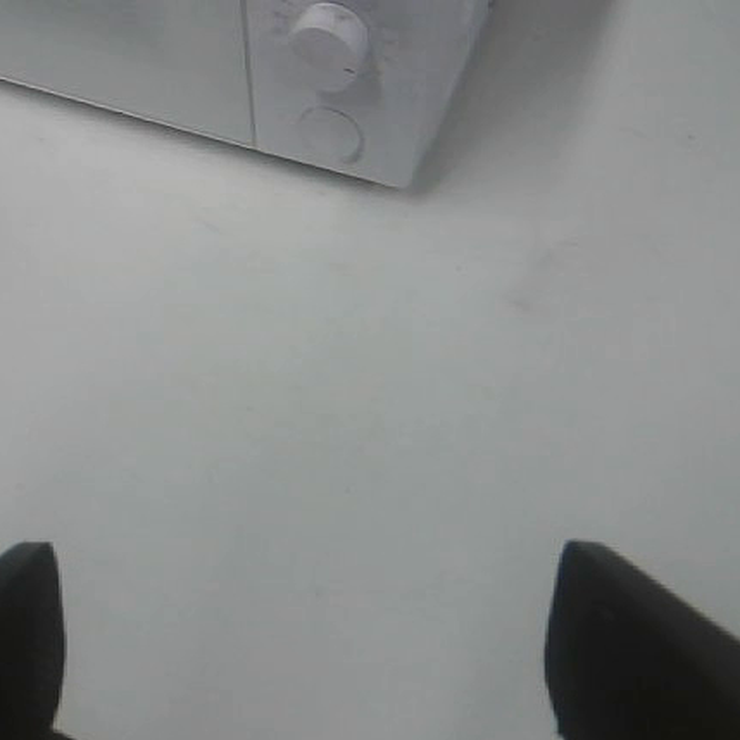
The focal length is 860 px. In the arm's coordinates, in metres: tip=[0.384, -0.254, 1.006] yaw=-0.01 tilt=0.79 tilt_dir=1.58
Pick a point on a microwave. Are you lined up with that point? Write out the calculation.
Microwave: pixel (181, 62)
Where the gripper would land, going straight down: (302, 715)
Error right in the image ~ -0.061 m
Error up in the image ~ 0.322 m
Image right, in the arm's axes = (cos(yaw), sin(yaw)) = (cos(-0.01), sin(-0.01)) = (1.000, -0.010)
Image up, in the arm's axes = (-sin(yaw), cos(yaw)) = (0.010, 1.000)
Move = error right * image right + error up * image up = -0.061 * (1.000, -0.010) + 0.322 * (0.010, 1.000) = (-0.058, 0.323) m
Goal = tip + move = (0.384, -0.254) + (-0.058, 0.323) = (0.326, 0.069) m
Length of the move = sqrt((-0.058)**2 + 0.323**2) = 0.328 m
Lined up (within 0.02 m)? 0.328 >= 0.02, so no
